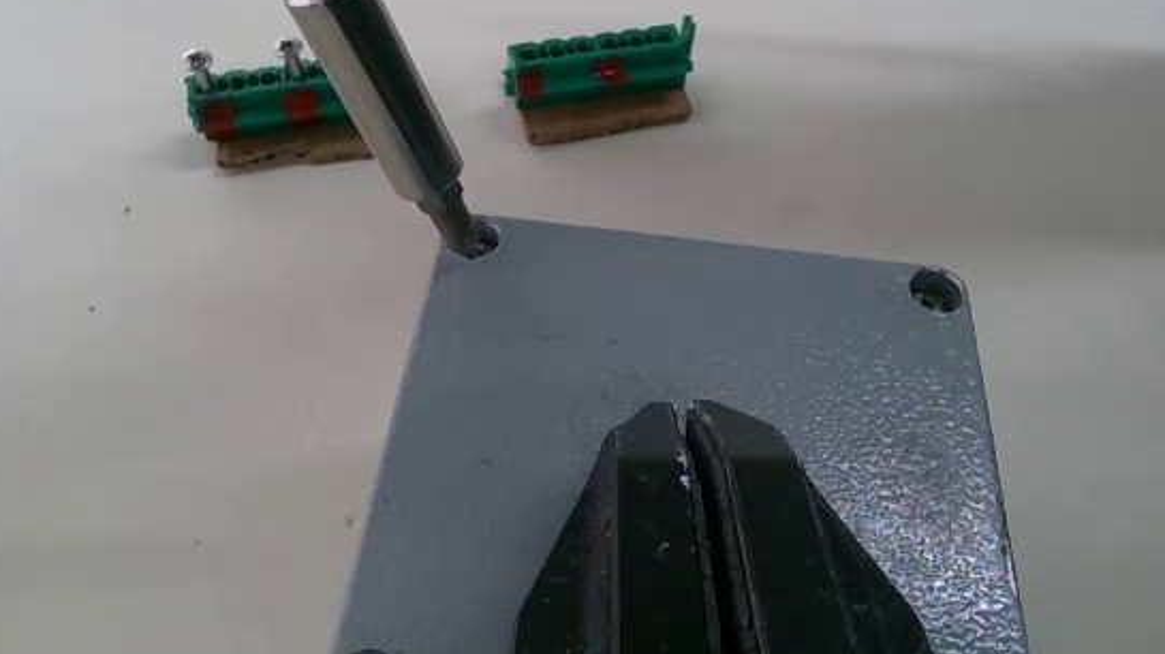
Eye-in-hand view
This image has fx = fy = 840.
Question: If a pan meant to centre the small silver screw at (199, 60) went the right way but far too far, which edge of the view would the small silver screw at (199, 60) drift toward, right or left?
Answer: right

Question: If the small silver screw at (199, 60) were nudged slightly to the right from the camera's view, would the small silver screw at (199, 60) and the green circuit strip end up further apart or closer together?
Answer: closer together

